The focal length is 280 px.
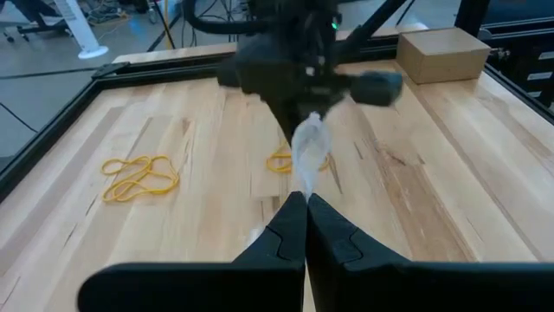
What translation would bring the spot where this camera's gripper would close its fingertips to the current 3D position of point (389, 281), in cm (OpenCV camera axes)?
(0.6, -0.1, -6.9)

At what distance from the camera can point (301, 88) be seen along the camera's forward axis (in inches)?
9.22

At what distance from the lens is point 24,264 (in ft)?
0.94

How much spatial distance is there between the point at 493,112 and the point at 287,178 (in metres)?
0.31

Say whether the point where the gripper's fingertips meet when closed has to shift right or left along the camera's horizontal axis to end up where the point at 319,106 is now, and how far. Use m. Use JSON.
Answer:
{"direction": "right", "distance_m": 0.027}

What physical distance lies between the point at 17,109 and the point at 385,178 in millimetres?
2768

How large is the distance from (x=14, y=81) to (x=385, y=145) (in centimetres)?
335.0

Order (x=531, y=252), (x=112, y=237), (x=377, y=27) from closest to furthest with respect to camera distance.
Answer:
1. (x=531, y=252)
2. (x=112, y=237)
3. (x=377, y=27)

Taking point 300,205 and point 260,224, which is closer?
point 300,205

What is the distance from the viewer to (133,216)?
0.32 meters

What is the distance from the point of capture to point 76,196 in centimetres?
35.4

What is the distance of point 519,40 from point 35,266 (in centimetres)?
81.5

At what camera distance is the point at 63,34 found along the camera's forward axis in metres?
3.43

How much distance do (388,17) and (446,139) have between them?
0.891ft

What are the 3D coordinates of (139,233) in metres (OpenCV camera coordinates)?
(-0.151, 0.081, 0.302)

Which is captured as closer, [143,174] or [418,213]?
[418,213]

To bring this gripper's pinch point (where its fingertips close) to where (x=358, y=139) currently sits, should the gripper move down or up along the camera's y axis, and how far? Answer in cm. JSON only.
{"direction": "up", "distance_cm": 4.6}

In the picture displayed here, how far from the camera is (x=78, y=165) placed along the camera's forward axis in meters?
0.40

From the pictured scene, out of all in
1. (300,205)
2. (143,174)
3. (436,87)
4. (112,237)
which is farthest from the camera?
(436,87)

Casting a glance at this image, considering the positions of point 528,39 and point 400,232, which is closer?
point 400,232

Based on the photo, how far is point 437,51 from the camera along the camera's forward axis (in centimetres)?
43.9

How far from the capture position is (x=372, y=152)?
358 millimetres

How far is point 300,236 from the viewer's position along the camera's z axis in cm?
7.0

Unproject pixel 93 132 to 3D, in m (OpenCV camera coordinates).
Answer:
(-0.306, -0.044, 0.459)

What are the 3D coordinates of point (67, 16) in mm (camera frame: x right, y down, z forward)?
(-1982, -1337, 2600)

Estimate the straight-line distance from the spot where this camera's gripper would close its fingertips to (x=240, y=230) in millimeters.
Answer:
198

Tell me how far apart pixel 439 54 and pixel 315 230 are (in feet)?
1.53
